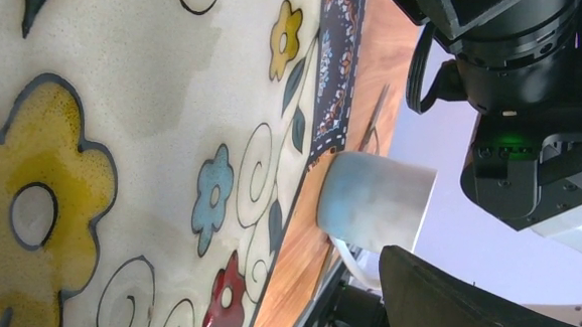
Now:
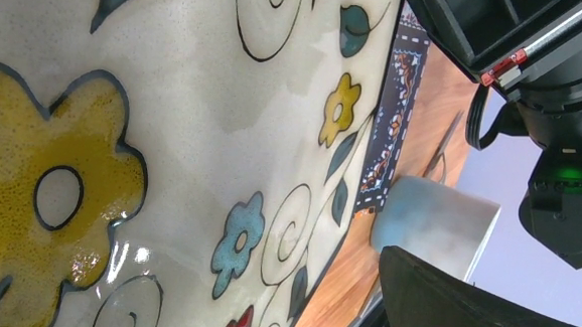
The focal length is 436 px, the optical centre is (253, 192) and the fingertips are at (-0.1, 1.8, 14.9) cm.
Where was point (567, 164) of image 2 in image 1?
[509, 127]
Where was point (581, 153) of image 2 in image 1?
[522, 115]
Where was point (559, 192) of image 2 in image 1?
[504, 159]
